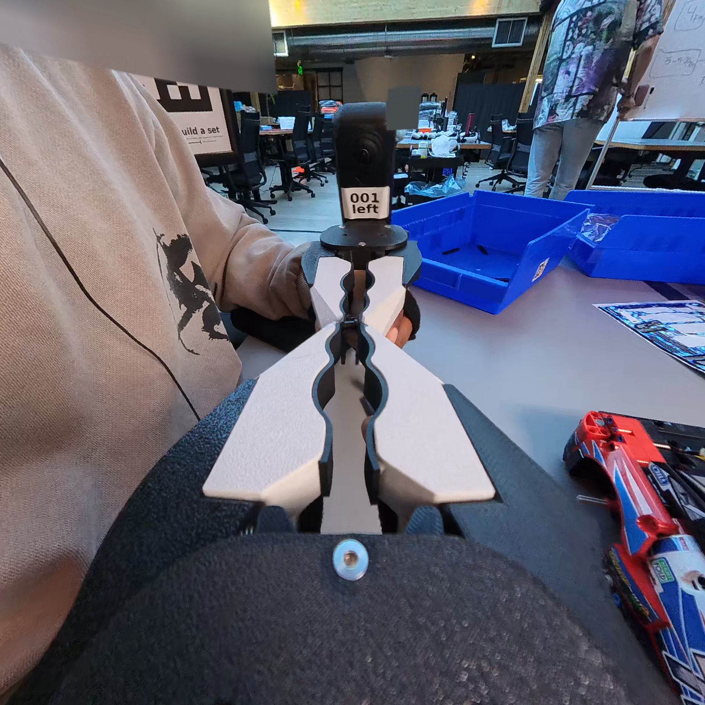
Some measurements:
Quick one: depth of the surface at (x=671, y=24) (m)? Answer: 1.773 meters.
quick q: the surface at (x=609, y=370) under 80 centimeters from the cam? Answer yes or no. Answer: Yes.
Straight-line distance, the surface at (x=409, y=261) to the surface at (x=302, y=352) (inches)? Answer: 5.5 inches.
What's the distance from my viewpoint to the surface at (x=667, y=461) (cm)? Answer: 17.9 centimeters.
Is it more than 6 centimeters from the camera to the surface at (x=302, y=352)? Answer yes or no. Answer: Yes.
